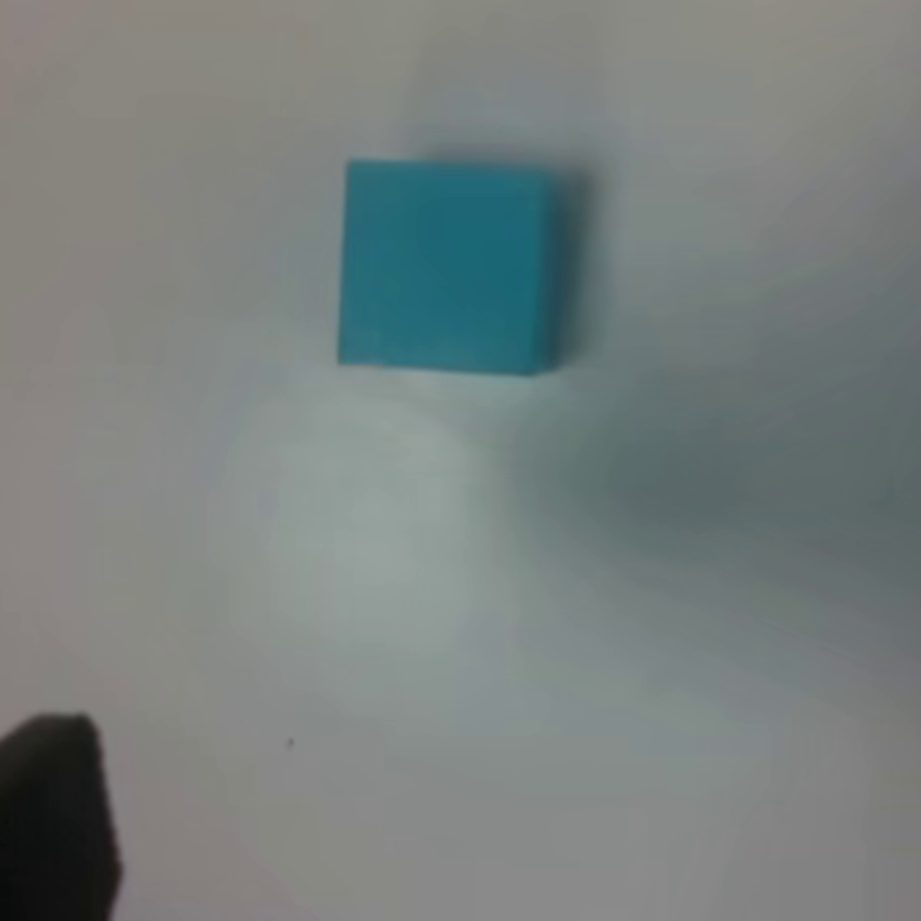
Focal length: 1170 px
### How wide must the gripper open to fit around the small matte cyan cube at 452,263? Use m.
0.042

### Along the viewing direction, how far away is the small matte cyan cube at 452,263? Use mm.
228

